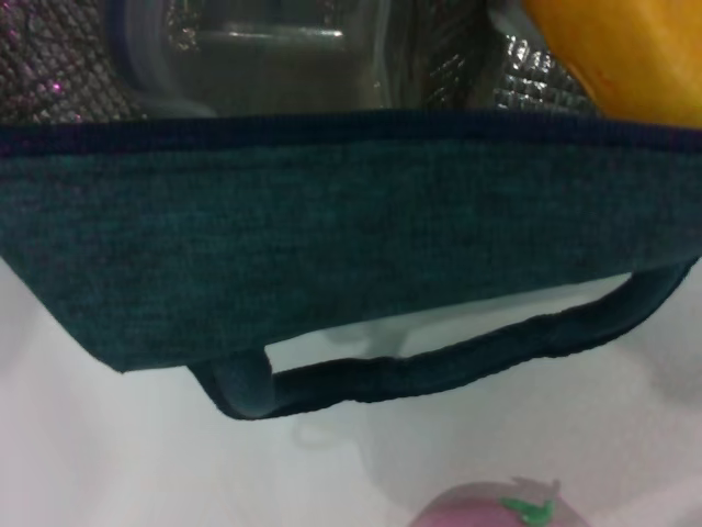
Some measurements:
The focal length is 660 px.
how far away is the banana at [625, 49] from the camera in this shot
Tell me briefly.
Estimated at 14.1 cm.
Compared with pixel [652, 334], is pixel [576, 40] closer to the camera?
yes
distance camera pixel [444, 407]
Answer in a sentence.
The depth is 22.7 cm.
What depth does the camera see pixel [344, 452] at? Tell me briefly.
Somewhere near 22.7 cm.
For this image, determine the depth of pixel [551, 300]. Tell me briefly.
Roughly 23.3 cm.
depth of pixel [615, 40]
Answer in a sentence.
It's about 14.2 cm away.
